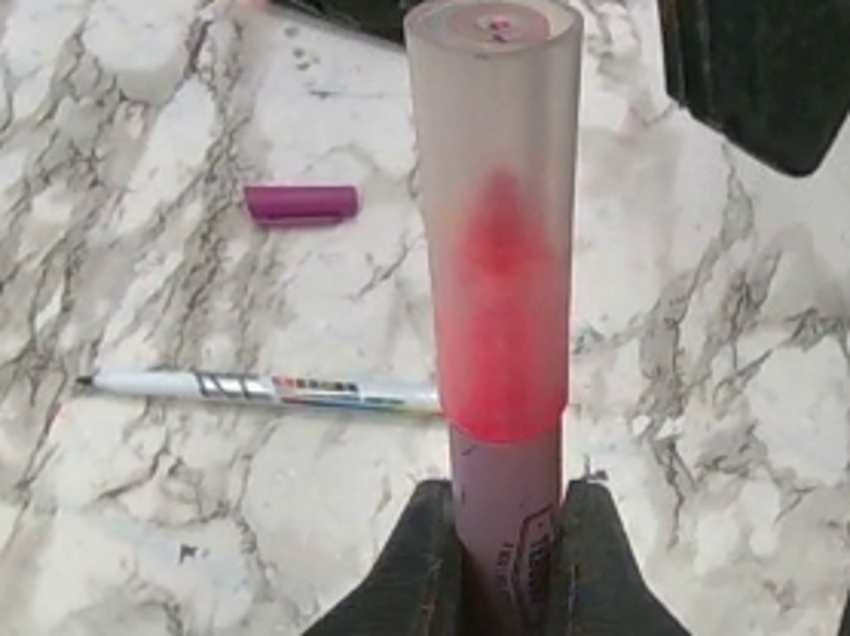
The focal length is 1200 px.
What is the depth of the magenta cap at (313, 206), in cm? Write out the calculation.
Physical size: about 4.2 cm
Endpoints: (246, 206), (359, 206)
Size in the image = 359 - 246 = 113 px
Depth = focal length * physical size / size in the image = 1200 * 4.2 / 113 = 44.6 cm
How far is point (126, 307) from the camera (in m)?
0.434
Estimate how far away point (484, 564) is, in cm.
11.9
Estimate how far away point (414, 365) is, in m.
0.430
